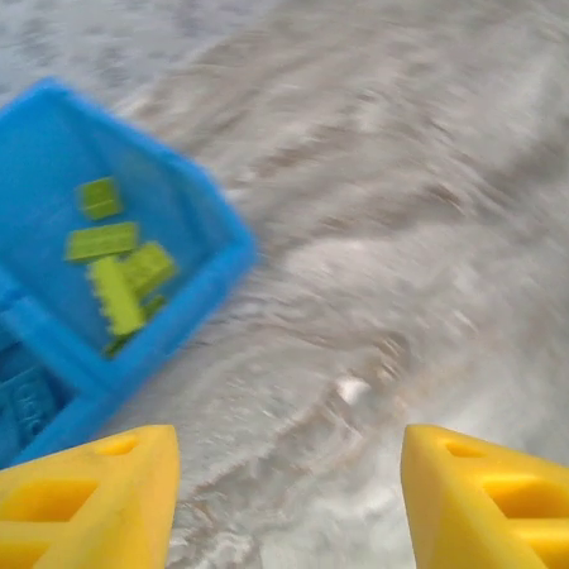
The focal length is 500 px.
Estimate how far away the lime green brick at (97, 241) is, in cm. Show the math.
True size ≈ 6.8 cm
Opposite edges: (66, 248), (138, 234)
Size in the image = √((138 − 66)² + (248 − 234)²) = 73 px
Depth = focal length × true size / size in the image = 500 × 6.8 / 73 = 46.6 cm
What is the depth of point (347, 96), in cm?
53.7
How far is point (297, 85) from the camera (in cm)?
55.7
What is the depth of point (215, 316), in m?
0.419
